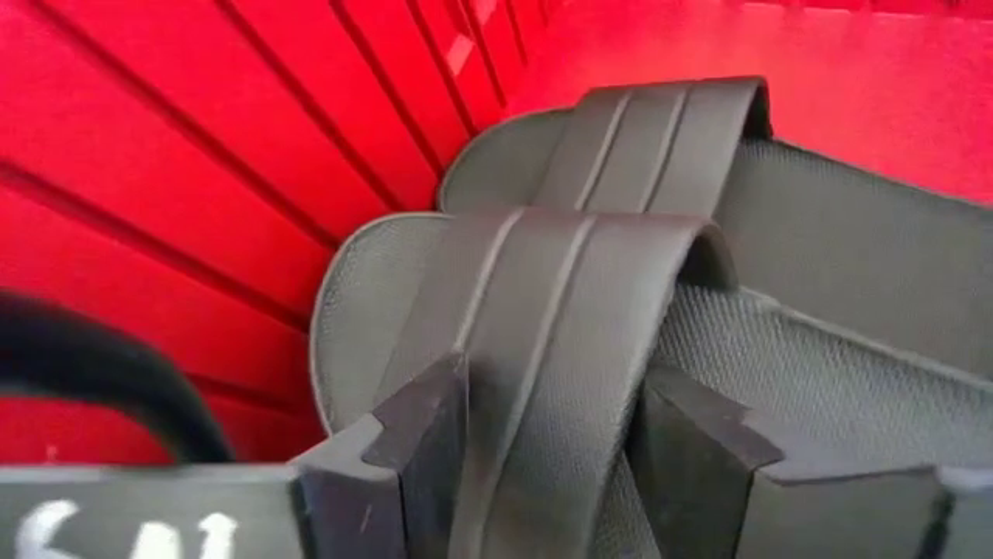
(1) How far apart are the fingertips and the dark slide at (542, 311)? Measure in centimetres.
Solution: approx. 1.5 cm
